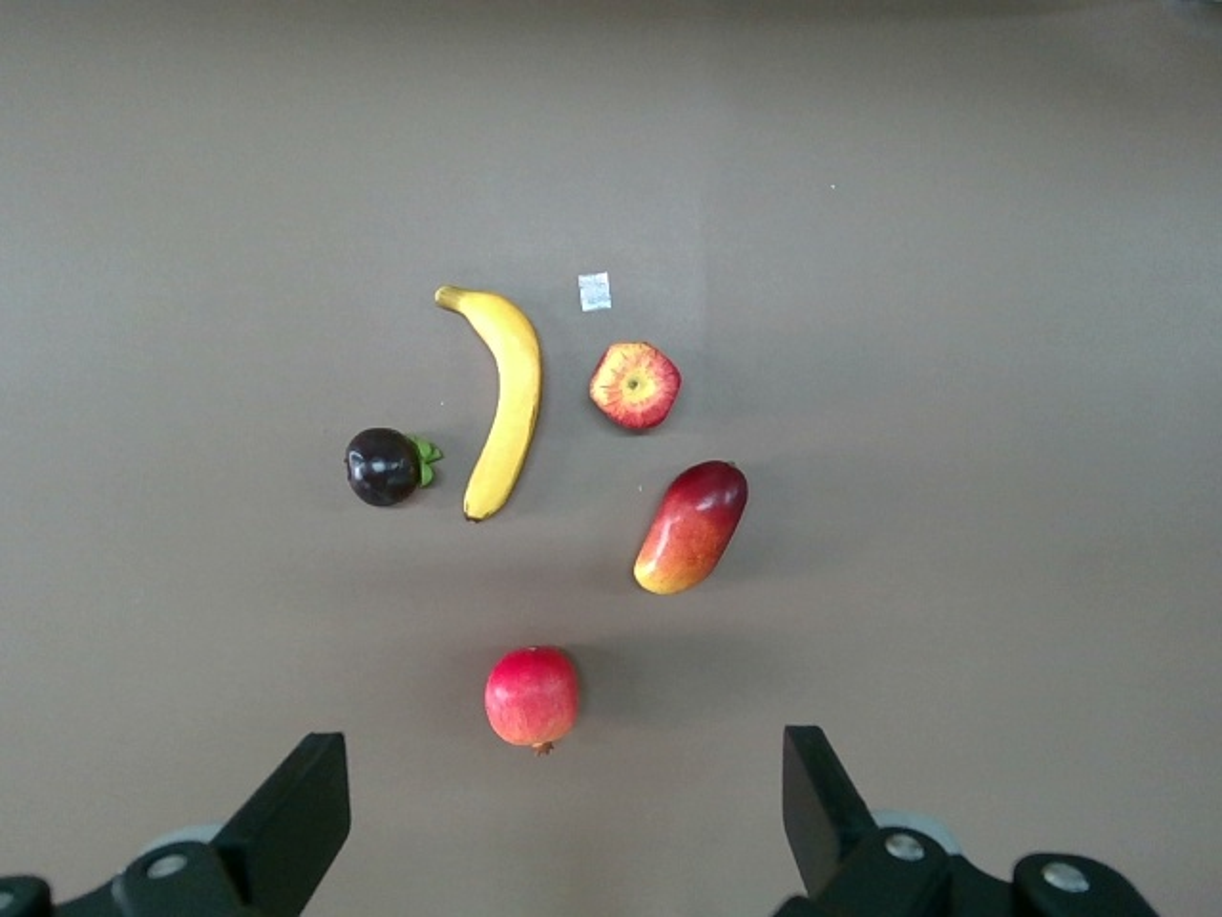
A gripper closing on the pomegranate seen at (531, 682) needs an opening of about 7.3 centimetres.
A straight line from the apple seen at (634, 383) to the yellow banana seen at (493, 316) would be 12.6 centimetres long.
Edge to edge, the apple seen at (634, 383) spans 6.4 centimetres.
Relative to the camera, the pomegranate seen at (531, 682) sits at a depth of 58.7 centimetres.
